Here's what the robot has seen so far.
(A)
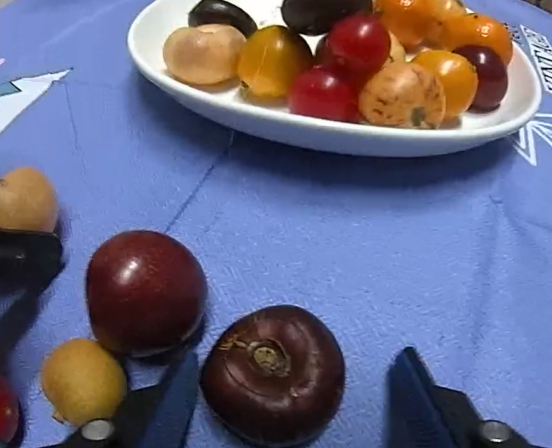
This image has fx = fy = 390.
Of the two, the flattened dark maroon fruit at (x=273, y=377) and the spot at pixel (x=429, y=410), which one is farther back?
the flattened dark maroon fruit at (x=273, y=377)

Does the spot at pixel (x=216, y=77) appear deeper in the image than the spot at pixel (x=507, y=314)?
yes

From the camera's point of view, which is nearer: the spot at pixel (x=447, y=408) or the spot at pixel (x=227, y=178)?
the spot at pixel (x=447, y=408)

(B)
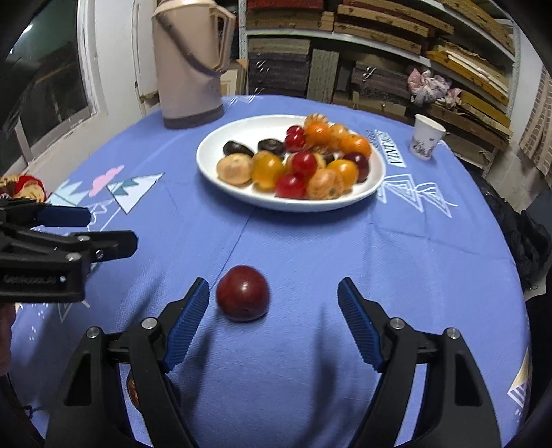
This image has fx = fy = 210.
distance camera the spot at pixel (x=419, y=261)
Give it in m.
around 0.188 m

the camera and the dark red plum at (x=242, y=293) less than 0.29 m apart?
yes

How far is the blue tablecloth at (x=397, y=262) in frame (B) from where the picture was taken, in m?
around 0.189 m

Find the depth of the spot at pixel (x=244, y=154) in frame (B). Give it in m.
around 0.251 m

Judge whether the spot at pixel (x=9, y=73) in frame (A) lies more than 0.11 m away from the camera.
yes

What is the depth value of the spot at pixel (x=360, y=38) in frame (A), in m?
around 0.147 m

